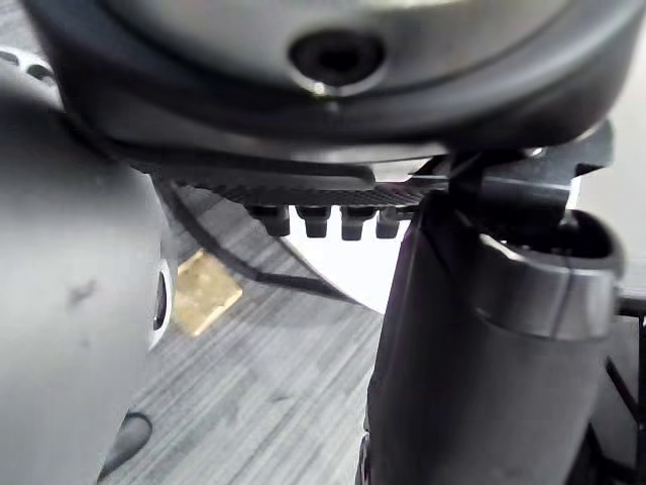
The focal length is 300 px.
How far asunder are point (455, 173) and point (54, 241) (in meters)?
0.089

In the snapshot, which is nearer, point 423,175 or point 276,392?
point 423,175

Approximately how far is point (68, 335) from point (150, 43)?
7.1cm

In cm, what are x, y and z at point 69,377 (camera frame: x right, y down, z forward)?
(-6.8, 3.0, 7.6)

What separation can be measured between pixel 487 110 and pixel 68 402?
0.381ft

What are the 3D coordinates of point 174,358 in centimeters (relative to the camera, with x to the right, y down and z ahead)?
(-32.1, 19.5, 59.4)

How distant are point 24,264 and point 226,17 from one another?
0.215 ft

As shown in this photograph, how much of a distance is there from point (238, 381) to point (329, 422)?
0.282 meters

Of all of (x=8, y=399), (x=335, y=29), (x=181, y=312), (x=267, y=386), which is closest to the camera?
(x=335, y=29)

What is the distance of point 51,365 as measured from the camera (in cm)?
7.0

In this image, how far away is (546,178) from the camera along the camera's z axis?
0.172 feet

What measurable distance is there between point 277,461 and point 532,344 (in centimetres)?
83.8

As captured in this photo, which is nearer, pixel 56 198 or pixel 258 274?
pixel 56 198

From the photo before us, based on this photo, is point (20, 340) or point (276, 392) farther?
point (276, 392)

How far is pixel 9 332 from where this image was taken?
2.38 inches

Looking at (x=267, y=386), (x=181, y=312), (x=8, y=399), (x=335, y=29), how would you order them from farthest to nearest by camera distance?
(x=267, y=386), (x=181, y=312), (x=8, y=399), (x=335, y=29)

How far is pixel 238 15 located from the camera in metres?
0.039

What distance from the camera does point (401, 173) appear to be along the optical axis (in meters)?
0.062

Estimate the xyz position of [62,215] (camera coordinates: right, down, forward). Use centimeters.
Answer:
(-6.3, -1.0, 6.8)

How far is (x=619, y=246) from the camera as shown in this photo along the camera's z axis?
0.051m

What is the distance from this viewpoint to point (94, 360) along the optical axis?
0.271ft

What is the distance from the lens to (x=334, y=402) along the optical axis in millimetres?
790

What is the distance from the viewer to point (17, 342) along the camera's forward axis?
6.2cm
